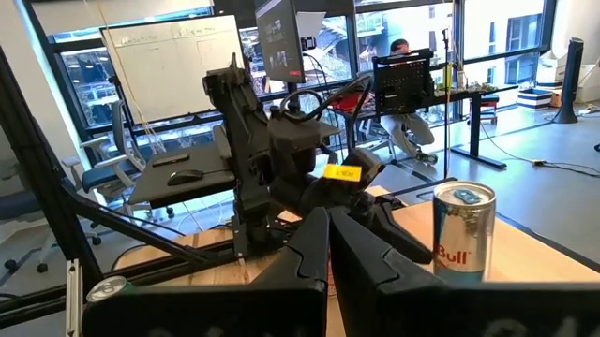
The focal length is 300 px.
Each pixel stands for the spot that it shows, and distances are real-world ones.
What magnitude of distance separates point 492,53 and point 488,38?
8.20 inches

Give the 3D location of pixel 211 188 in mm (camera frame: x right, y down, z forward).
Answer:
(-327, 71, 1050)

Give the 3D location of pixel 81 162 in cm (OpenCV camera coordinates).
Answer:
(-208.8, -5.2, 279.4)

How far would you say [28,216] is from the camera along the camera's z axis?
2545 millimetres

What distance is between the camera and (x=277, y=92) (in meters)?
3.261

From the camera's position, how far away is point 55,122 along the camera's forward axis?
287.8 centimetres

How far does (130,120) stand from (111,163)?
0.626 meters

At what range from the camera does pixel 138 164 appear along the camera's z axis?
266.0 centimetres

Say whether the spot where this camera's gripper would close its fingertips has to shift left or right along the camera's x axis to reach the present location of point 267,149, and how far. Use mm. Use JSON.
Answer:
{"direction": "left", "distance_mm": 66}

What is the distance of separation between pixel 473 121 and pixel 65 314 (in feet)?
11.121

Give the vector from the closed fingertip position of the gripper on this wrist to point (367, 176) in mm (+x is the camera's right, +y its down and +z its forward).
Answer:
(62, -9, 245)

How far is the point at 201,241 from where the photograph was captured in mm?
814

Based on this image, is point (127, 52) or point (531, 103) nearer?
point (127, 52)

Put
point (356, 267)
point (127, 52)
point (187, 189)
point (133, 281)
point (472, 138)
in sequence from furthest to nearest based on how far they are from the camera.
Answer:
point (472, 138), point (127, 52), point (187, 189), point (133, 281), point (356, 267)

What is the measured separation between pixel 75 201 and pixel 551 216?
2.594m

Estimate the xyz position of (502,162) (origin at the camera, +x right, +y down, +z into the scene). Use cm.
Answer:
(191.6, -5.5, 295.1)

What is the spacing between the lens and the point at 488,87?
2.597 m

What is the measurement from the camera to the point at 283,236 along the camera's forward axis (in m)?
0.732

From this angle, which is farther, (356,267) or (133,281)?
(133,281)

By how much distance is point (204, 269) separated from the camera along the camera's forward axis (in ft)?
2.280

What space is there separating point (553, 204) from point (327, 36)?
2651 mm

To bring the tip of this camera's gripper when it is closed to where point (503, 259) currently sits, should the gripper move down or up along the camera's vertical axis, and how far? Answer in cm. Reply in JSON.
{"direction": "down", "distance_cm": 9.6}

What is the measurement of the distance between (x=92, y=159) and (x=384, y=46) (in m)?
3.452

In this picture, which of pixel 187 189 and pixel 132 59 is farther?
pixel 132 59

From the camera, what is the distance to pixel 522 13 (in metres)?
3.939

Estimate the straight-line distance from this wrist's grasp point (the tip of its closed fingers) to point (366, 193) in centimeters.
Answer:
26.3

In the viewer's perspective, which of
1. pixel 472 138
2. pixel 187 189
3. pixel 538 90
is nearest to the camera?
pixel 187 189
